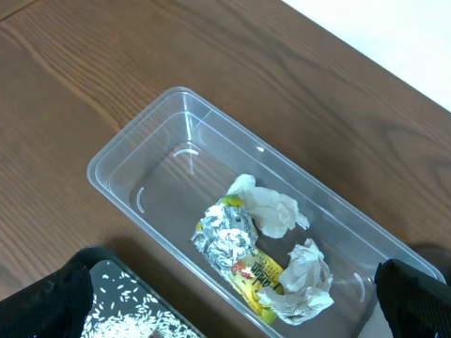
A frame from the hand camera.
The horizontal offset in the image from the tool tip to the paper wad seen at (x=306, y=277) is 7.8 centimetres to the right.
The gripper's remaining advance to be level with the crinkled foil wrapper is 18.1 centimetres.
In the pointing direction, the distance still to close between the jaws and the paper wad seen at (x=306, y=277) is 16.5 centimetres.
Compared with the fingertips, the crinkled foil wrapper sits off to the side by 0.7 centimetres to the left.
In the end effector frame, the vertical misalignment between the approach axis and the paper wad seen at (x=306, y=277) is 16.9 centimetres down.
